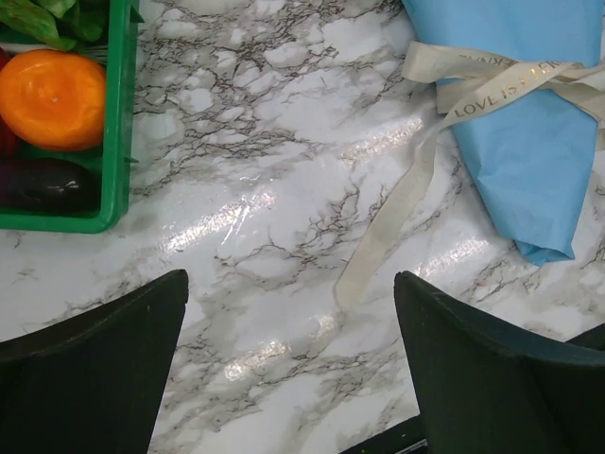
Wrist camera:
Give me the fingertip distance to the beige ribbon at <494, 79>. 0.257 meters
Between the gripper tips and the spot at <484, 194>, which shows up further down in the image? the gripper tips
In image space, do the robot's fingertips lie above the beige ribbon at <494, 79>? no
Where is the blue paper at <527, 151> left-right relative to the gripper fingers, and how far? 0.204 meters right
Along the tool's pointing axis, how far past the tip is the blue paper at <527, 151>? 0.181 meters
